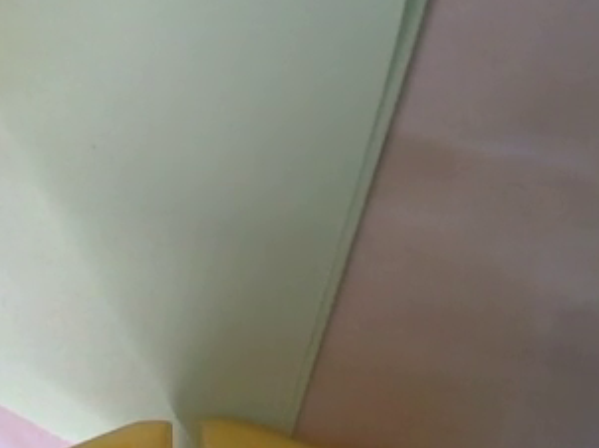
**Question:** Depth of the surface at column 203, row 387 from the viewer?
**Answer:** 9.2 cm

**Question:** How far does the surface at column 135, row 385 sit from the surface at column 169, row 183?
**Answer:** 2.9 cm

**Question:** Are the camera and the surface at column 290, row 123 separated by more than 4.9 cm?
**Answer:** Yes

**Question:** Find out if the surface at column 36, row 343 is farther than 20 cm from the camera
**Answer:** No

**Question:** Using depth, how far is the surface at column 203, row 387 from the surface at column 28, row 76?
**Answer:** 4.1 cm

**Question:** What's the camera depth reading for the surface at column 28, row 76?
**Answer:** 8.2 cm

**Question:** Report the depth value at the surface at column 159, row 310.
**Answer:** 8.9 cm

